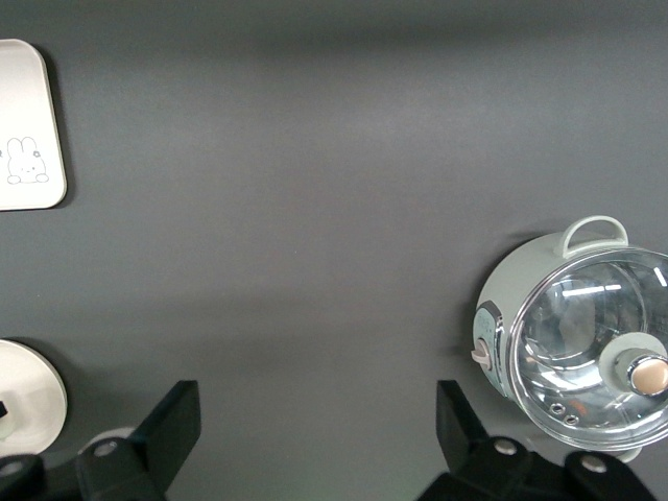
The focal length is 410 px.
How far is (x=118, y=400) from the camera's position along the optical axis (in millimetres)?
627

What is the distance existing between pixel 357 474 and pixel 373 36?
646 mm

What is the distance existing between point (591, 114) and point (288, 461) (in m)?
0.671

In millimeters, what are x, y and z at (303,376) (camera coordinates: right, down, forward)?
(-51, 188, 611)

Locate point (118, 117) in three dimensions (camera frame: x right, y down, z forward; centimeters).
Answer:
(-29.9, -18.5, 54.9)

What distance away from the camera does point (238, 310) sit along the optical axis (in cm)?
59.5

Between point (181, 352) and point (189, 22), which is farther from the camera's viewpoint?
point (181, 352)

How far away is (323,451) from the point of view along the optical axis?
2.079ft

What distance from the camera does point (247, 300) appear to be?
0.591 meters

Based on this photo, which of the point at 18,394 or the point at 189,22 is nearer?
the point at 189,22

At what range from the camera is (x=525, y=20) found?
512 millimetres

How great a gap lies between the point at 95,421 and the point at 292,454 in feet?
1.041

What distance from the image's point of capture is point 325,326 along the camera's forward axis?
59.6 centimetres

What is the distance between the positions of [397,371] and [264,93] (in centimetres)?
43.9

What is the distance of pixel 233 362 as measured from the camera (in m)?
0.610

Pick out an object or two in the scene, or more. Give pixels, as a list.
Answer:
- glass-lidded pot (583, 344)

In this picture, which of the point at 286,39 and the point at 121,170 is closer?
the point at 286,39

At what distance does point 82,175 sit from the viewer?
0.565m
